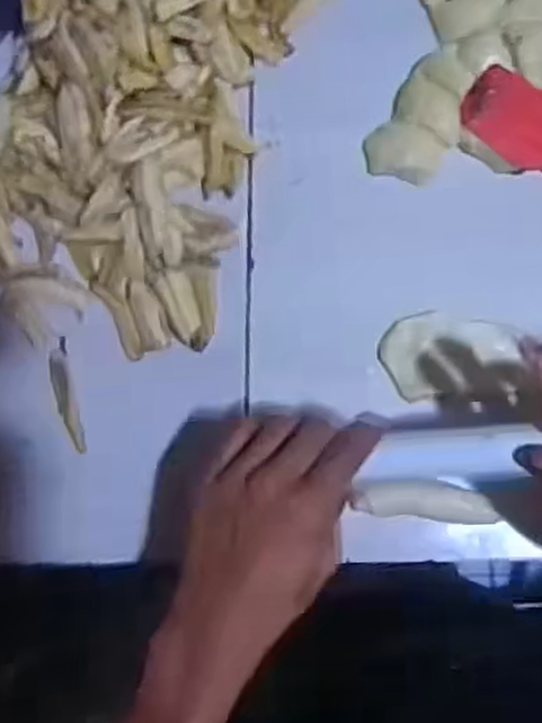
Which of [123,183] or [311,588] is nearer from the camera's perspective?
[311,588]

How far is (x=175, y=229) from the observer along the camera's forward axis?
0.521 meters

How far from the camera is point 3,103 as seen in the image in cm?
49.8

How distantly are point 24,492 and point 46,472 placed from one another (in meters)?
0.018

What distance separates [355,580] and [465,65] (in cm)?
34.0

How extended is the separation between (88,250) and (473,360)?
260mm

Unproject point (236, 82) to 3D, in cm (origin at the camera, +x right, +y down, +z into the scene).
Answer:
(-2.3, -18.4, 53.2)

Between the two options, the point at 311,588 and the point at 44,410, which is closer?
the point at 311,588

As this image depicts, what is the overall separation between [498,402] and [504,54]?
22.9 cm

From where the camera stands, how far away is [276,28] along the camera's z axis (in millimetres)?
543

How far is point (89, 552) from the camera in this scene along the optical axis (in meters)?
0.560

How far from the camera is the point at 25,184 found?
0.524 m

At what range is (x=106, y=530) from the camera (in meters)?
0.572

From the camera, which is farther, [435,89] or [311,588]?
[435,89]

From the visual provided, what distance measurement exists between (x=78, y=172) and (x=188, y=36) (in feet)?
0.366

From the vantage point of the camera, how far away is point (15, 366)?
0.526 metres

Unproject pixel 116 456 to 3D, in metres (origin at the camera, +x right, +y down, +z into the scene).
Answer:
(-0.108, 0.067, 0.583)

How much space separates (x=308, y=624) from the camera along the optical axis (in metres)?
0.496

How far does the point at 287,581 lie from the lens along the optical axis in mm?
397

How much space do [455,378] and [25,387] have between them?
27.5cm

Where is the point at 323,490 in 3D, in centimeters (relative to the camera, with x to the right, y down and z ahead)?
(2.7, 6.5, 41.0)
